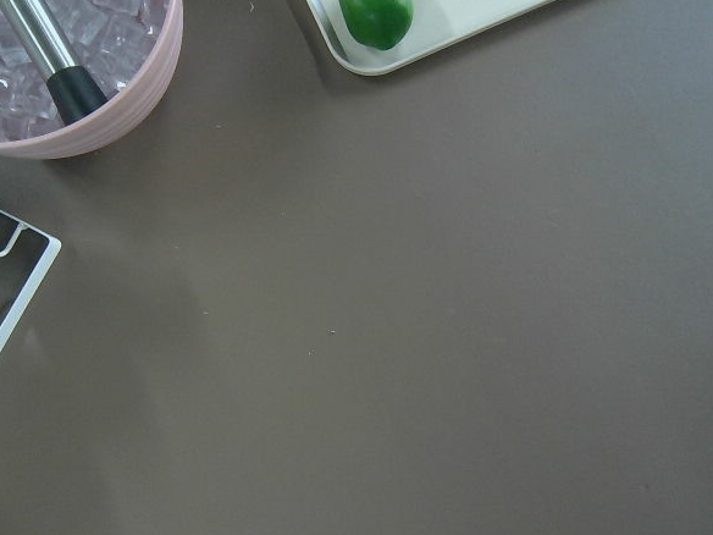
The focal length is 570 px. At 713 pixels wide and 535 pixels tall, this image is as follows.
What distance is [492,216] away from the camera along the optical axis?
0.400 meters

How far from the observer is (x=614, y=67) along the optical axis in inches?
16.44

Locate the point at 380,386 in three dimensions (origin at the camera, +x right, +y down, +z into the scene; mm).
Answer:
(16, 80, 382)

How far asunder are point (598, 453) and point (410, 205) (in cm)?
20.8

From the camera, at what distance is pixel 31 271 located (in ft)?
1.282

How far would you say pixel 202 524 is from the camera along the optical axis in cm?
36.7

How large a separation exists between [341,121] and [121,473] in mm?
285

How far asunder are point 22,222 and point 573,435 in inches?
15.84

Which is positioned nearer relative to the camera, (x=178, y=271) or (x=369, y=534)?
(x=369, y=534)

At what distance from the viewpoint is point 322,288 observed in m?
0.392

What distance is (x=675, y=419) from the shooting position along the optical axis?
37.9cm

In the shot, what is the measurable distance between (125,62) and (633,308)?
1.209 ft

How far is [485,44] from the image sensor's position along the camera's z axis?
0.420m

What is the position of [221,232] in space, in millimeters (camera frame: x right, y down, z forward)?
(-95, -24, 398)

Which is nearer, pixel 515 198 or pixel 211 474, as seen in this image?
pixel 211 474

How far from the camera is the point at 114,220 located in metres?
0.400

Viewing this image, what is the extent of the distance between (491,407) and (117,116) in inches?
11.71

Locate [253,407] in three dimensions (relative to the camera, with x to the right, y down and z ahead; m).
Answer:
(-0.069, 0.094, 0.379)

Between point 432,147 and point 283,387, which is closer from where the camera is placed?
point 283,387

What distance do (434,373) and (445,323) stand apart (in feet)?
0.114

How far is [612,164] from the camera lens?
40.7 cm
